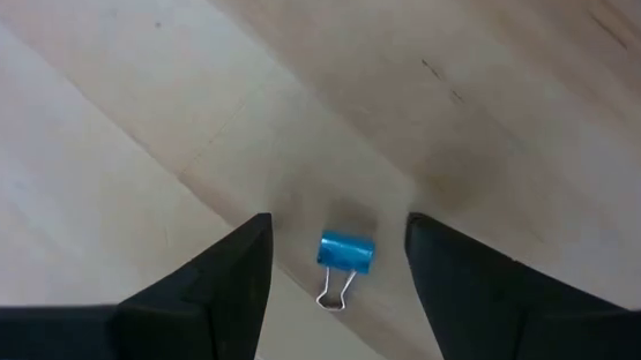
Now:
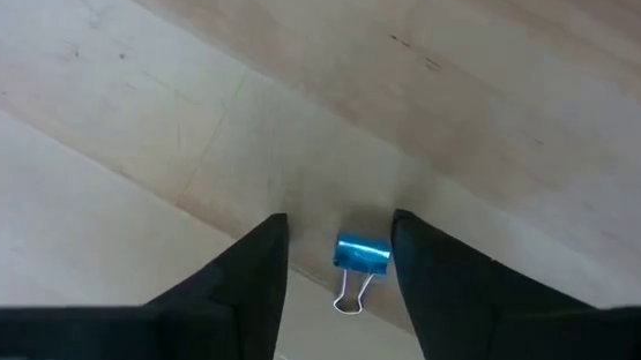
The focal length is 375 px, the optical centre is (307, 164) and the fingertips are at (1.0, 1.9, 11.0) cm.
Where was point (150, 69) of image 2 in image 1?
[183, 44]
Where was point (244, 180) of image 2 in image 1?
[247, 169]
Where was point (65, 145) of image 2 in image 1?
[84, 100]
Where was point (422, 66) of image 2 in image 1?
[446, 98]
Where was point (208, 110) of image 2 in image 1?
[228, 95]
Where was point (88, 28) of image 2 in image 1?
out of view
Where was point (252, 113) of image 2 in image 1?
[269, 107]
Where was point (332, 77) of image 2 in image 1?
[353, 89]
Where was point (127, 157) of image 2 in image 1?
[141, 123]
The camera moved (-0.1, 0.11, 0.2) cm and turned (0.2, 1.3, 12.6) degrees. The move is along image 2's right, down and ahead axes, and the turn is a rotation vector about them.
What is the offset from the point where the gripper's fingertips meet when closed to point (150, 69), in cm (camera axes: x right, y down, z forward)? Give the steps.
In image 1: (183, 44)
Lens distortion: small
Without the rotation = (183, 44) rotated by (-0.2, -1.3, -12.6) degrees = (150, 75)
Parallax in y = 75 - 69 = 6 px, too small to triangulate
Depth ≈ 10.0 cm
Right of the camera = (x - centre x) · depth / focal length = (150 - 307) · 10.0 / 375 = -4.2 cm
Down from the camera = (y - centre y) · depth / focal length = (69 - 164) · 10.0 / 375 = -2.5 cm
Offset = (right, down, depth) - fingertips = (-4.2, -2.5, 10.0) - (1.0, 1.9, 11.0) = (-5.2, -4.4, -1.0) cm
Is that point where the fingertips would close? no
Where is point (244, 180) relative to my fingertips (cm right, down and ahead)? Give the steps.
In image 1: (247, 169)
Lens distortion: small
Without the rotation = (247, 169) rotated by (-0.2, -1.3, -12.6) degrees = (241, 184)
Parallax in y = 184 - 180 = 4 px, too small to triangulate
Depth ≈ 10.3 cm
Right of the camera = (x - centre x) · depth / focal length = (244 - 307) · 10.3 / 375 = -1.7 cm
Down from the camera = (y - centre y) · depth / focal length = (180 - 164) · 10.3 / 375 = 0.4 cm
Offset = (right, down, depth) - fingertips = (-1.7, 0.4, 10.3) - (1.0, 1.9, 11.0) = (-2.7, -1.5, -0.7) cm
Is that point where the fingertips would close? maybe
